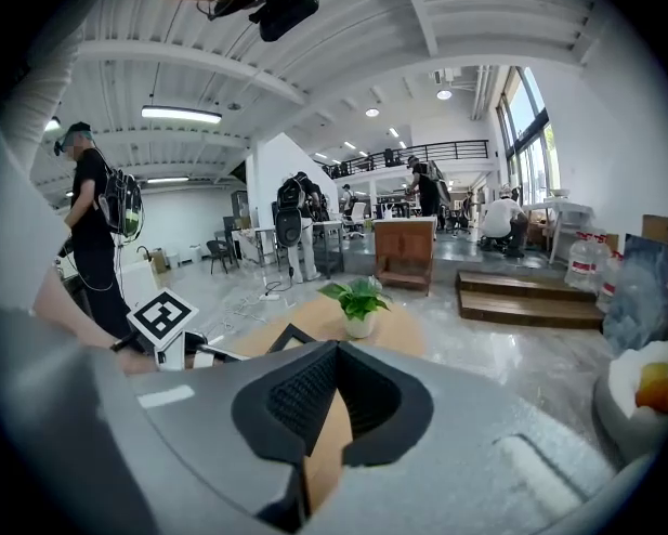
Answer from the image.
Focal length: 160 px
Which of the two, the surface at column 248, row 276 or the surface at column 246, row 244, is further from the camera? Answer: The surface at column 246, row 244
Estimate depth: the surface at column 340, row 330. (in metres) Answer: 0.50 m
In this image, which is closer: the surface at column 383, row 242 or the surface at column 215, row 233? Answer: The surface at column 383, row 242
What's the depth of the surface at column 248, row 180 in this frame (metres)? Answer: 3.46 m
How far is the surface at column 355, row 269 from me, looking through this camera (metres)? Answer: 2.28 m
